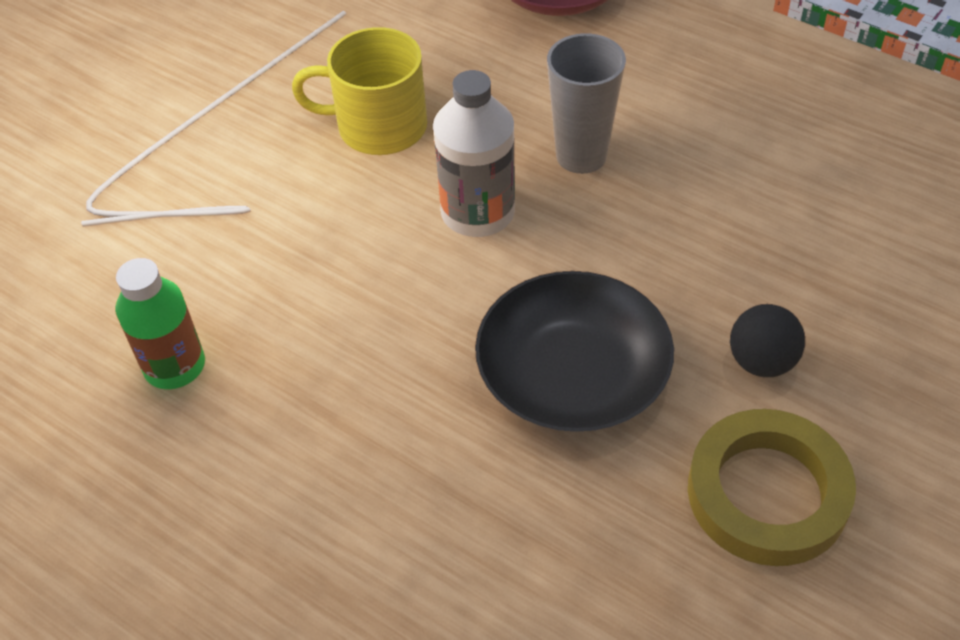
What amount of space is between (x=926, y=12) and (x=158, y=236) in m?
0.756

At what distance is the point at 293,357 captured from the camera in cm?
94.7

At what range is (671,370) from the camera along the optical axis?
89.2 cm

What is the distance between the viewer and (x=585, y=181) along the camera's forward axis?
1055mm

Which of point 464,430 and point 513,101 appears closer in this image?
point 464,430

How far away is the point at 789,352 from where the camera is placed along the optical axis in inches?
34.75

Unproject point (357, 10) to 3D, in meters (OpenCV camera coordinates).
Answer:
(-0.126, -0.318, 1.213)

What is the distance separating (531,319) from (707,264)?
16.2cm

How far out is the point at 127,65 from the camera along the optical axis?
1.172 m

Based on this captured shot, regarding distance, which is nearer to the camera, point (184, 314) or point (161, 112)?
point (184, 314)

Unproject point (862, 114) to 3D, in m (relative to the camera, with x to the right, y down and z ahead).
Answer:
(0.355, -0.191, 1.096)

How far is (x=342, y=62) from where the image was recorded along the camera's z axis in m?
1.078

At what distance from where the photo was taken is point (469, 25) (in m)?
1.193

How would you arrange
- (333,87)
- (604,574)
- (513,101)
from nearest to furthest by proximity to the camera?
(604,574) < (333,87) < (513,101)

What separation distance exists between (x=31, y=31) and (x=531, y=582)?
79.0cm

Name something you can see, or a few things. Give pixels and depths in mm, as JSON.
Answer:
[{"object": "mug", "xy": [372, 108], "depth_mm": 1038}]

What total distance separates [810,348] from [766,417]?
0.097 m

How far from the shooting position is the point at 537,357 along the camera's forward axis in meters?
0.935
